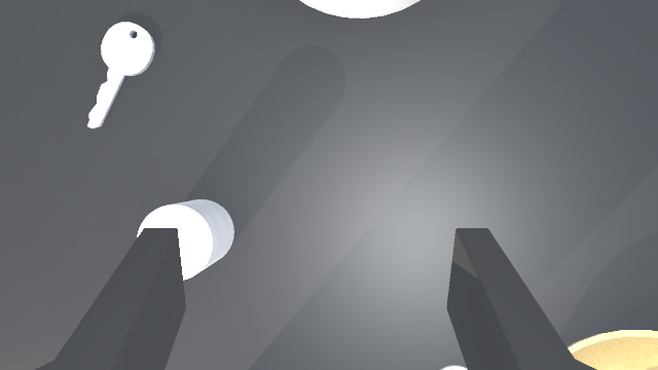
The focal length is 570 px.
Between the cylinder at 195,231 and the key at 120,64, which lies closer to the gripper fingers? Use a full sentence.
Answer: For the cylinder at 195,231 versus the key at 120,64, the item nearer the tool tip is the cylinder.
How far are the pincers' tips from the point at 55,42? I need it in millimeters. Use a full sentence.
Answer: The Euclidean distance from the gripper fingertips to the point at 55,42 is 235 millimeters.
In the gripper's own coordinates, how far up or down is the point at 561,325 from its approach axis? I need it in millimeters. Use a full sentence.
Answer: Looking through the wrist camera, the vertical separation between the gripper's forward line and the point at 561,325 is 111 millimeters down.
If the gripper were to line up with the point at 56,113, would it shift left or right? Use a full sentence.
Answer: Compared with the jaws, the point at 56,113 is off to the left.
Tell me the sideways offset of the point at 561,325 relative to the end effector. I need it in millimeters. Use a full sentence.
Answer: The lateral offset of the point at 561,325 from the gripper fingertips is 121 millimeters right.
Along the approach direction, how far is the point at 56,113 past the fingertips? I need it in millimeters. Use a full sentence.
Answer: The approach depth from the fingertips to the point at 56,113 is about 177 millimeters.
By how much should the gripper move forward to bring its tips level with the point at 561,325? I need it in millimeters. Use a full sentence.
Answer: Along the tool axis, the point at 561,325 sits beyond the tool tip by 122 millimeters.
